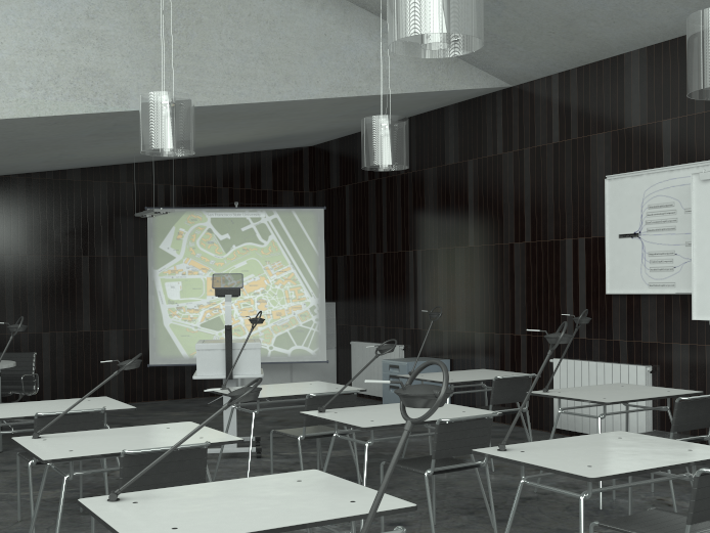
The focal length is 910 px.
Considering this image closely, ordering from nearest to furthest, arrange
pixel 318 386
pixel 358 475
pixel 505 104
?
pixel 358 475 < pixel 318 386 < pixel 505 104

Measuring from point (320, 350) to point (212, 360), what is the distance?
134 inches

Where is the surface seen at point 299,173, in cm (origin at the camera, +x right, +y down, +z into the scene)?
(-74, -123, 1206)

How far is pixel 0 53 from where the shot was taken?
635 cm

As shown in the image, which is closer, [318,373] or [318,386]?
[318,386]

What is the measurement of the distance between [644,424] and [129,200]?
21.4 ft

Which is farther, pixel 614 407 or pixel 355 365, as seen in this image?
pixel 355 365

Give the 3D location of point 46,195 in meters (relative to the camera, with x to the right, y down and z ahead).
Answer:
(-3.51, -0.80, 10.37)

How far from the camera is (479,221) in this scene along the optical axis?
912 cm

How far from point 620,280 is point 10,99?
16.0 feet

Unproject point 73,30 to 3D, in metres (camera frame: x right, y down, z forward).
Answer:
(-2.04, -1.70, 6.63)

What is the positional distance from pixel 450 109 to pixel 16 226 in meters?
4.97

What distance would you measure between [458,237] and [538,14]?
8.98 ft

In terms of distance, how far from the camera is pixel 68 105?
6566 millimetres

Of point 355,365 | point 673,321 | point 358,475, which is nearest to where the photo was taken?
point 358,475

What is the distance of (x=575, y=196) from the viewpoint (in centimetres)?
798

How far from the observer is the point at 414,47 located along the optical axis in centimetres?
362

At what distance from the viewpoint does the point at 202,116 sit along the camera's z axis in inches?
302

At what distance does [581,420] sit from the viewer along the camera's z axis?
7788mm

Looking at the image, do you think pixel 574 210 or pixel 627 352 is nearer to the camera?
pixel 627 352

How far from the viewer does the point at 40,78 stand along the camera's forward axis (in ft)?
21.3

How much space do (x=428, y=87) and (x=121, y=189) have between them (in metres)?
4.36

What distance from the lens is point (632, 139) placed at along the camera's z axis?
293 inches
